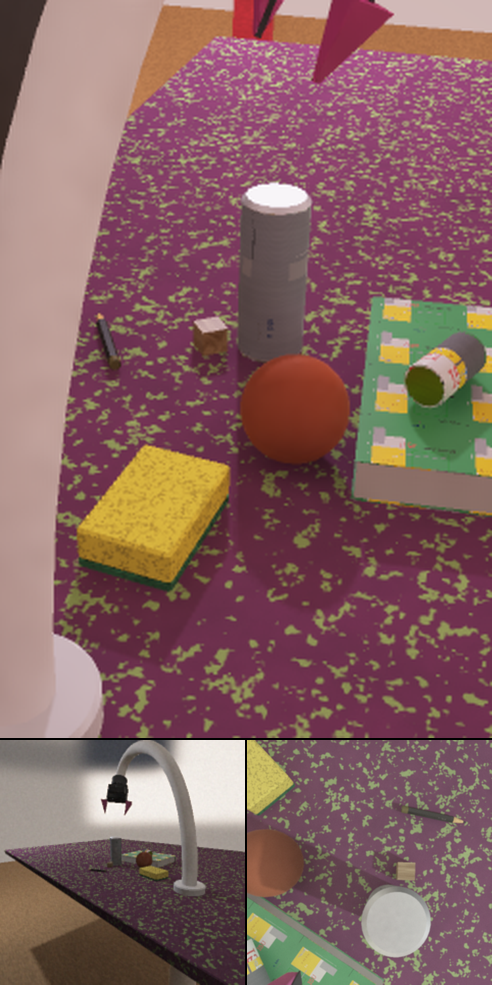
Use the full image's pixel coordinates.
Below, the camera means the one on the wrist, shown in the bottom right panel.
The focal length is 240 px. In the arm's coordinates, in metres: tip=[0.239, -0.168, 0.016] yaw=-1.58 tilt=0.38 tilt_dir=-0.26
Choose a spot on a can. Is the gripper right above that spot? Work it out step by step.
Can: at (395, 920)
Going straight down, the gripper lands at: (399, 925)
Gap right in the picture ≈ -0.003 m
Gap up in the picture ≈ 0.003 m
Picture right, in the arm's axes = (cos(yaw), sin(yaw)) = (cos(-1.58), sin(-1.58)) = (-0.009, -1.000)
Picture up, in the arm's axes = (-sin(yaw), cos(yaw)) = (1.000, -0.009)
Move = gap right × picture right + gap up × picture up = -0.003 × (-0.009, -1.000) + 0.003 × (1.000, -0.009) = (0.003, 0.003) m
Target = tip + move = (0.239, -0.168) + (0.003, 0.003) = (0.242, -0.165) m
Distance to move = √(0.003² + 0.003²) = 0.004 m
Lined up (within 0.02 m)? 0.004 < 0.02, so yes
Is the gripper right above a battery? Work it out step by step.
Battery: at (249, 966)
Going straight down, the gripper lands at: (399, 925)
Gap right in the picture ≈ -0.141 m
Gap up in the picture ≈ -0.051 m
Picture right, in the arm's axes = (cos(yaw), sin(yaw)) = (cos(-1.58), sin(-1.58)) = (-0.009, -1.000)
Picture up, in the arm's axes = (-sin(yaw), cos(yaw)) = (1.000, -0.009)
Move = gap right × picture right + gap up × picture up = -0.141 × (-0.009, -1.000) + (-0.051) × (1.000, -0.009) = (-0.050, 0.141) m
Target = tip + move = (0.239, -0.168) + (-0.050, 0.141) = (0.189, -0.027) m
Distance to move = √((-0.050)² + 0.141²) = 0.150 m
Lined up (within 0.02 m)? 0.150 ≥ 0.02, so no
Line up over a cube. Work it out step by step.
Cube: at (405, 871)
Going straight down, the gripper lands at: (399, 925)
Gap right in the picture ≈ 0.019 m
Gap up in the picture ≈ 0.045 m
Picture right, in the arm's axes = (cos(yaw), sin(yaw)) = (cos(-1.58), sin(-1.58)) = (-0.009, -1.000)
Picture up, in the arm's axes = (-sin(yaw), cos(yaw)) = (1.000, -0.009)
Move = gap right × picture right + gap up × picture up = 0.019 × (-0.009, -1.000) + 0.045 × (1.000, -0.009) = (0.045, -0.019) m
Target = tip + move = (0.239, -0.168) + (0.045, -0.019) = (0.284, -0.187) m
Distance to move = √(0.045² + (-0.019)²) = 0.049 m
Lined up to begin with (within 0.02 m)? 0.049 ≥ 0.02, so no
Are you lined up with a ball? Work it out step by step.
Ball: at (267, 863)
Going straight down, the gripper lands at: (399, 925)
Gap right in the picture ≈ -0.123 m
Gap up in the picture ≈ 0.049 m
Picture right, in the arm's axes = (cos(yaw), sin(yaw)) = (cos(-1.58), sin(-1.58)) = (-0.009, -1.000)
Picture up, in the arm's axes = (-sin(yaw), cos(yaw)) = (1.000, -0.009)
Move = gap right × picture right + gap up × picture up = -0.123 × (-0.009, -1.000) + 0.049 × (1.000, -0.009) = (0.050, 0.123) m
Target = tip + move = (0.239, -0.168) + (0.050, 0.123) = (0.289, -0.045) m
Distance to move = √(0.050² + 0.123²) = 0.133 m
Lined up (within 0.02 m)? 0.133 ≥ 0.02, so no
